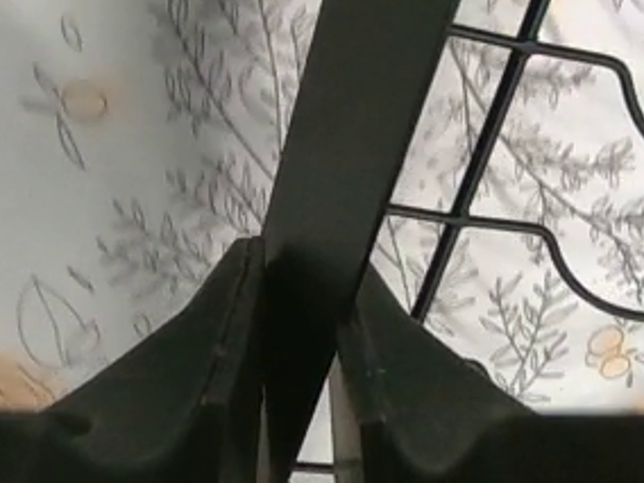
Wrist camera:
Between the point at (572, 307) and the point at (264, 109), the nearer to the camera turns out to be the point at (264, 109).
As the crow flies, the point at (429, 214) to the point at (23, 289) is 0.089 m.
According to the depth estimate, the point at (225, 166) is 0.180 m from the camera.
